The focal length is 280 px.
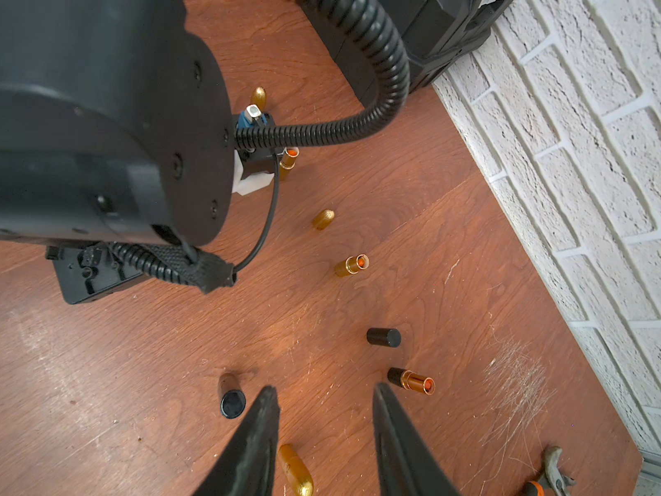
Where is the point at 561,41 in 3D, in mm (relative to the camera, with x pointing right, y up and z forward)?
(323, 270, 387)

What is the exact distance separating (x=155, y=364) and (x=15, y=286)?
131 mm

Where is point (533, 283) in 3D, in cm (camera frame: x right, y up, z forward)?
(37.0, -6.1, 51.0)

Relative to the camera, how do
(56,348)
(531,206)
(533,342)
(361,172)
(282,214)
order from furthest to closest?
(531,206)
(533,342)
(361,172)
(282,214)
(56,348)

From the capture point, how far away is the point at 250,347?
303 mm

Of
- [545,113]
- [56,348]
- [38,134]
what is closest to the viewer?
[38,134]

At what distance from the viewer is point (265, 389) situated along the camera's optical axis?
9.1 centimetres

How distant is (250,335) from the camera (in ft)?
1.003

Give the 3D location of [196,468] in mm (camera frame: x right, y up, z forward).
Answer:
(-127, -195, 265)

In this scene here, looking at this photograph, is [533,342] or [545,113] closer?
[545,113]

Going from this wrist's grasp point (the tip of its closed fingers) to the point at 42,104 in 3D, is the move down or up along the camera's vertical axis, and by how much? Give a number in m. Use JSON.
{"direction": "up", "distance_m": 0.073}

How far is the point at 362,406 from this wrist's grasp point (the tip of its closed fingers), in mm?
279

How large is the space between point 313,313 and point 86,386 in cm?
21.9

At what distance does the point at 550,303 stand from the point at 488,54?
1.396ft

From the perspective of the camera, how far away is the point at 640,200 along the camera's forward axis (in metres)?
0.399

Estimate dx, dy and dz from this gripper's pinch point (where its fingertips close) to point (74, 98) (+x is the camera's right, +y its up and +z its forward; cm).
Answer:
(-4.6, 7.4, -4.7)

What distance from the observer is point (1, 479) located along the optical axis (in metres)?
0.216

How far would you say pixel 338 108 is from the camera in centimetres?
41.7

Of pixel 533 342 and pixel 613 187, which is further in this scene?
pixel 533 342

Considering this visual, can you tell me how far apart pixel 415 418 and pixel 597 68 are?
498 mm

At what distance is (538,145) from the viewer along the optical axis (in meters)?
0.461

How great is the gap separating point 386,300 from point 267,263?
16.7 centimetres

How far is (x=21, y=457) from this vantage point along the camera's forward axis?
222mm

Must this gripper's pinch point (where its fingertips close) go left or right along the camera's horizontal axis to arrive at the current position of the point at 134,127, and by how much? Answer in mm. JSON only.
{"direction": "left", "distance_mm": 40}

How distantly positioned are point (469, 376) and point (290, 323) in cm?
28.2

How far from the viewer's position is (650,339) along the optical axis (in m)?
0.467
